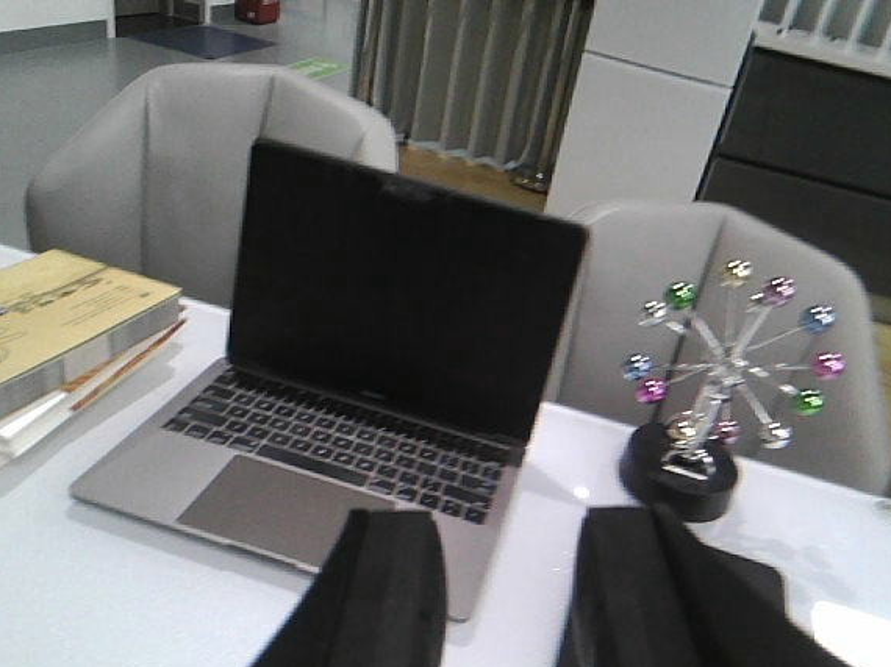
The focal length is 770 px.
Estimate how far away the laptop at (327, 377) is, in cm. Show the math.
Actual size ≈ 31.8 cm
Edge pixels: (270, 557), (393, 174)
Size in the image = √((393 − 270)² + (557 − 174)²) = 402 px
Depth = focal length × actual size ÷ size in the image = 770 × 31.8 ÷ 402 = 60.9 cm
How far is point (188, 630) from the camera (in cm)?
48.4
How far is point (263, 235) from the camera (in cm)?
67.9
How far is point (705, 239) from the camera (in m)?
0.927
